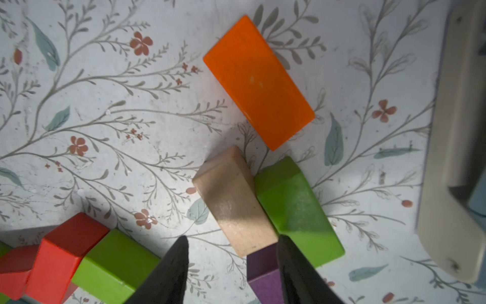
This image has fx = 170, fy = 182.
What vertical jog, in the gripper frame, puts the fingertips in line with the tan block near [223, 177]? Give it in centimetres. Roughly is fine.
3 centimetres up

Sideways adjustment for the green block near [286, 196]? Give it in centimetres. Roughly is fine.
3 centimetres right

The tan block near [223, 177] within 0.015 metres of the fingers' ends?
nope

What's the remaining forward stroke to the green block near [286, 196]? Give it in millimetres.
roughly 17 millimetres

